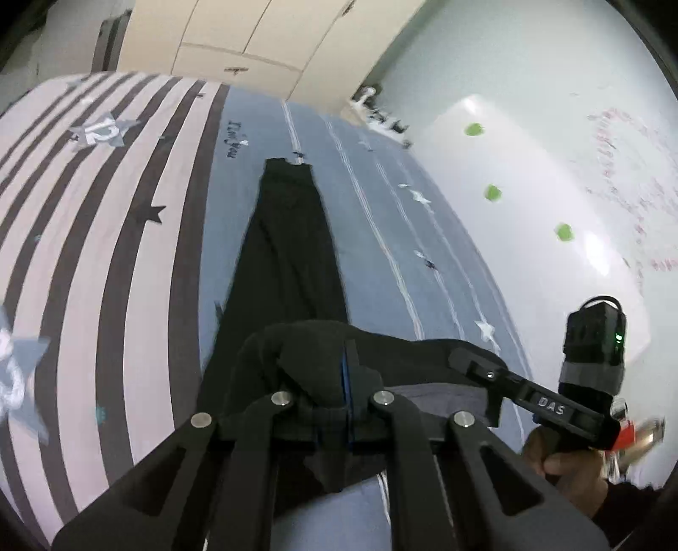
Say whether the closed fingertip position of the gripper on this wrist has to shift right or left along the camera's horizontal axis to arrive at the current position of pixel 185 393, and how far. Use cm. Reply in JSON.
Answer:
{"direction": "left", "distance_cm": 19.1}

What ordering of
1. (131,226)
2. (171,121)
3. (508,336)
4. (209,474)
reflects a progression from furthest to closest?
(508,336) → (171,121) → (131,226) → (209,474)

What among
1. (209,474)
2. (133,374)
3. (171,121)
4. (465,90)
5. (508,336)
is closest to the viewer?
(209,474)

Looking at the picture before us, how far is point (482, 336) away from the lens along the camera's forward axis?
2.139 feet

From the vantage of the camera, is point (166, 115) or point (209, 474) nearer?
point (209, 474)

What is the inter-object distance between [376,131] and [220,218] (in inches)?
41.06

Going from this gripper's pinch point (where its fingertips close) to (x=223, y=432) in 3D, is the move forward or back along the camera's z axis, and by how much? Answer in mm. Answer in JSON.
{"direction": "back", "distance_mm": 64}

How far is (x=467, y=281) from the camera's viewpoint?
30.22 inches

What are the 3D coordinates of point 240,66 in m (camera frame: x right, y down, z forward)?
(-0.521, -1.210, 1.052)

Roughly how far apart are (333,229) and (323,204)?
0.248ft

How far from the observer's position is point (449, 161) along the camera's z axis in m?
1.131

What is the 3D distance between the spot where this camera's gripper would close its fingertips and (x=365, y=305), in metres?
0.375

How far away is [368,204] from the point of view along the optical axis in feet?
2.289

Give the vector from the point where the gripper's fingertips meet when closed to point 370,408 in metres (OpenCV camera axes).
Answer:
(0.013, 0.008, -0.053)

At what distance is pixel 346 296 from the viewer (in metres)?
0.483

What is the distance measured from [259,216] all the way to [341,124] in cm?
75.2

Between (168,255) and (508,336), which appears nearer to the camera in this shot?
(168,255)

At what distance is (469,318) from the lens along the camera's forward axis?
0.661 meters

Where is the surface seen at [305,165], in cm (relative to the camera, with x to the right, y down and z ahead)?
(-6.9, -30.2, 64.4)

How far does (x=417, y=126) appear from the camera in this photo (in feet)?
4.358

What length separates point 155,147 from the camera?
0.458 metres

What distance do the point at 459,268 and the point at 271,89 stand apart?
143.5 cm

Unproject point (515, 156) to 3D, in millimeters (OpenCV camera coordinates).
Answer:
(801, -535, 835)

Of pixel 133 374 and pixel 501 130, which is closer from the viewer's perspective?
pixel 133 374

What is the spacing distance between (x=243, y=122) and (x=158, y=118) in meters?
0.265

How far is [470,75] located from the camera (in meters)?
0.989

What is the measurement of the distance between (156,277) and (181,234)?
98 millimetres
